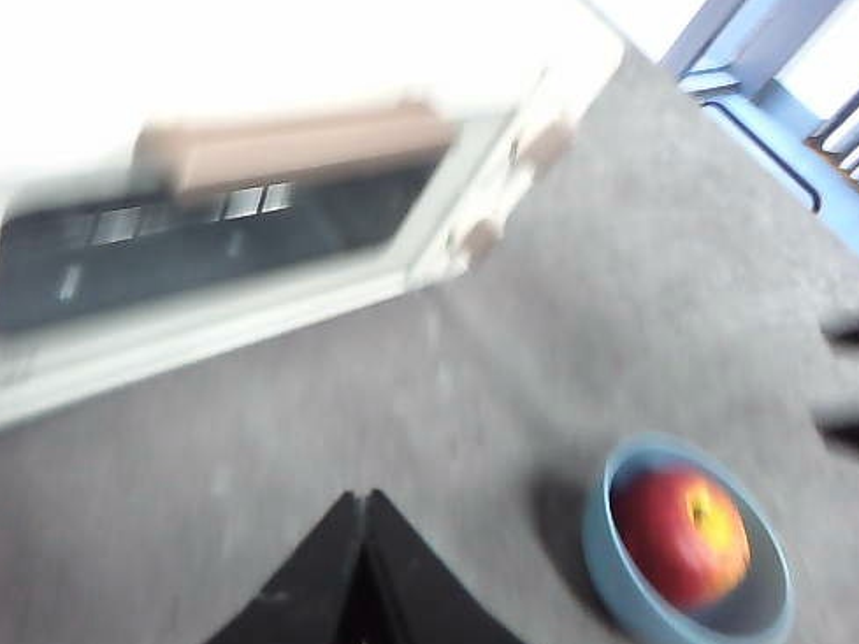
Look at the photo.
Sideways, where's the apple compared to the fingertips (cm)?
Answer:
Right: 17.0 centimetres.
From the fingertips, how would one move along the gripper's axes to arrive at the blue bowl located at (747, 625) (cm)?
Answer:
Right: 20.7 centimetres / down: 23.8 centimetres / forward: 24.6 centimetres.
what's the forward distance to the apple from the fingertips along the approach axis
In cm, please.
Answer:
About 26.4 centimetres.
